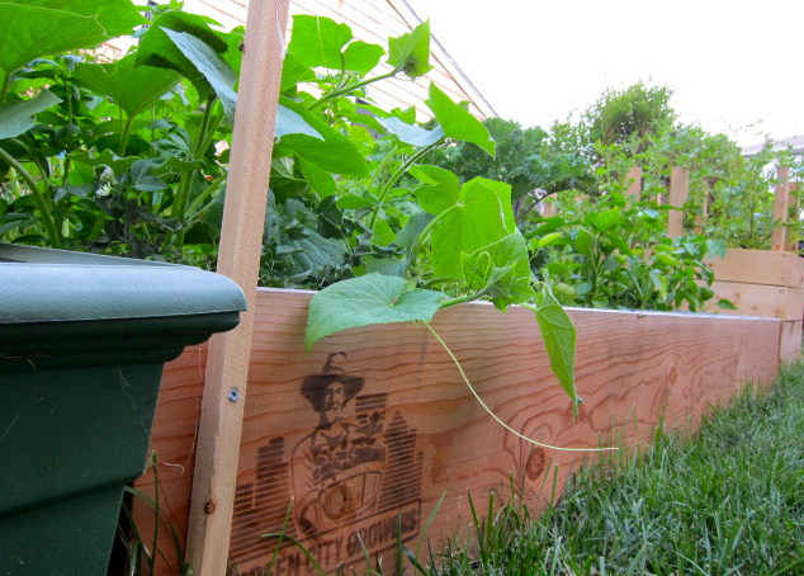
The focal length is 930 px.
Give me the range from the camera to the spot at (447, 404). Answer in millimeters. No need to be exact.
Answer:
Roughly 995 millimetres.
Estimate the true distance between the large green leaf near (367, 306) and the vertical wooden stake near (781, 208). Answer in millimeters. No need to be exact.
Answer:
Straight line: 2460 millimetres.
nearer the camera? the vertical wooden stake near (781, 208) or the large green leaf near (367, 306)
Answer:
Going with the large green leaf.
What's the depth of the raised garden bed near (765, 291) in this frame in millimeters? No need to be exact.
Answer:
Somewhere near 2676 millimetres.
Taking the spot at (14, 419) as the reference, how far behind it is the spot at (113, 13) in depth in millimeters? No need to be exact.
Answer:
by 269 millimetres
